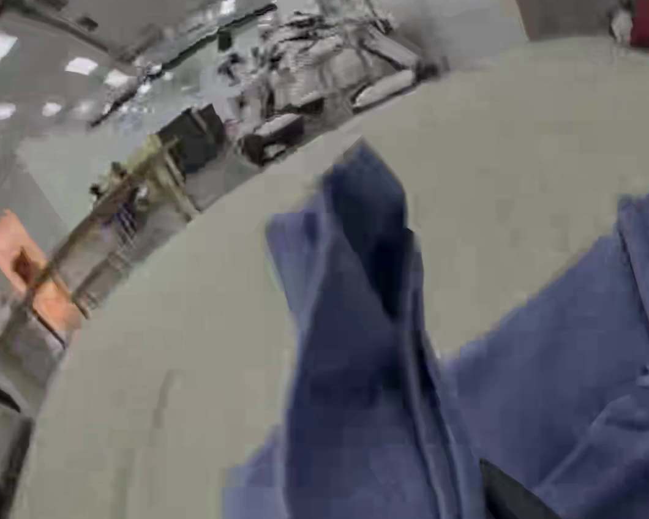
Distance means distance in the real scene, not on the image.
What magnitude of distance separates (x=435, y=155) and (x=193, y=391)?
1.376ft

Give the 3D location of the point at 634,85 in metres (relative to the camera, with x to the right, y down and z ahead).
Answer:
(0.444, -0.292, 0.340)

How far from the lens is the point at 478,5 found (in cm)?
216.3

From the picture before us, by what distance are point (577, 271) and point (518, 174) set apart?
0.162 meters

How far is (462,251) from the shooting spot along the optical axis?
0.266 meters

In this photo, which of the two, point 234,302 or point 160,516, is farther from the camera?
point 234,302

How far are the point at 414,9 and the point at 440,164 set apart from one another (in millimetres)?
3311

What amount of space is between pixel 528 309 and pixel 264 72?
12.863 feet

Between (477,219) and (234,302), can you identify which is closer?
(477,219)

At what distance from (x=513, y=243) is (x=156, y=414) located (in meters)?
0.409

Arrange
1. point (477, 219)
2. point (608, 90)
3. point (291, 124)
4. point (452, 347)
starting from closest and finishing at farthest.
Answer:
point (452, 347) → point (477, 219) → point (608, 90) → point (291, 124)

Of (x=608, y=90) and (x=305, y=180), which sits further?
(x=305, y=180)

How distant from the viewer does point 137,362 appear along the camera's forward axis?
20.12 inches

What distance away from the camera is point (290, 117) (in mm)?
3638

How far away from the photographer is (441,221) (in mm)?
319

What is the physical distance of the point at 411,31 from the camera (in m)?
3.008

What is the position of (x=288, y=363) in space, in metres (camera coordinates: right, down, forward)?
(-0.033, 0.085, 0.285)

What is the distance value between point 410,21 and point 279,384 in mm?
3709

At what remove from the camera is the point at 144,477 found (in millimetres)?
286

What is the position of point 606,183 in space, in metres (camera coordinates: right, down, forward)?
(0.239, -0.075, 0.229)

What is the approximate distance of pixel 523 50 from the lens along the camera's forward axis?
0.797 meters

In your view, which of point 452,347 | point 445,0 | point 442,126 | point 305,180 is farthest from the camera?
point 445,0

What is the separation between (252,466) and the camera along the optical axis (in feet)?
0.717
